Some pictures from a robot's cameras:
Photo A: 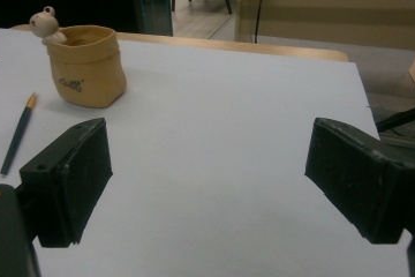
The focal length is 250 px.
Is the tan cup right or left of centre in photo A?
left

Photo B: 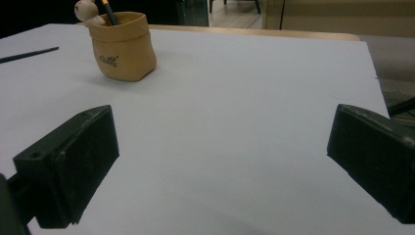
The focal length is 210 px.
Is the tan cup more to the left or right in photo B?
left

